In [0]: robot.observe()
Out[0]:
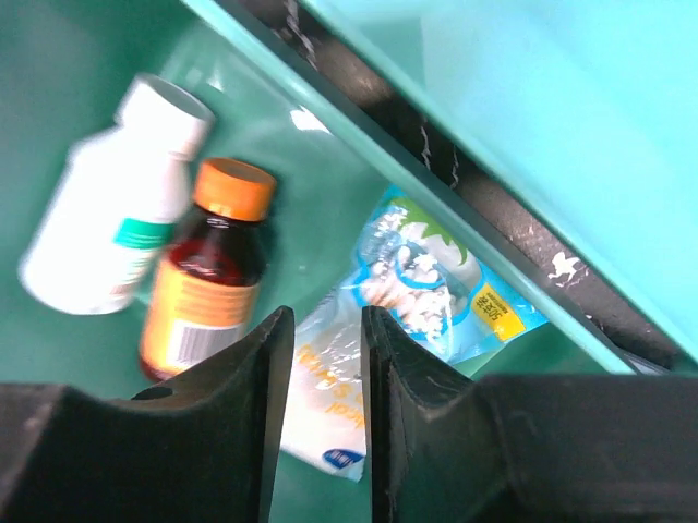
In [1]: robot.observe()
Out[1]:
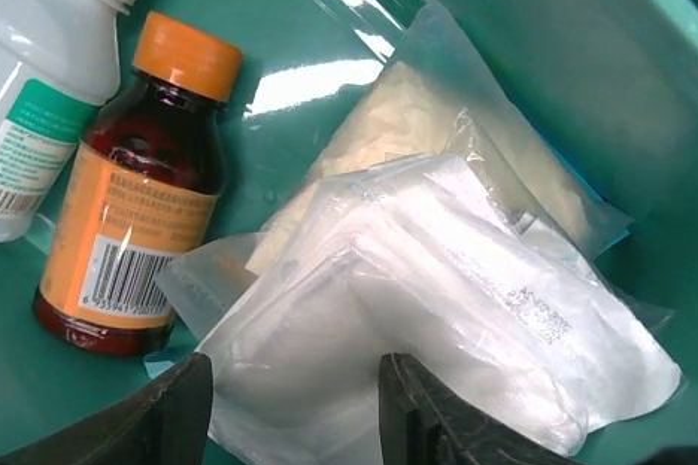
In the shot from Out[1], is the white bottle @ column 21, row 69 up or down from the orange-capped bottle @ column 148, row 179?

Up

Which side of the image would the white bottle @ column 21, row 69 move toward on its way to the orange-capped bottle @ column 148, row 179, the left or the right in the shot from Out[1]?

Right

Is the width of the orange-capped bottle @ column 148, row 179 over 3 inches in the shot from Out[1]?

No

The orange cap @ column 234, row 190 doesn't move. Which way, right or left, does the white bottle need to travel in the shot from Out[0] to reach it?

Right

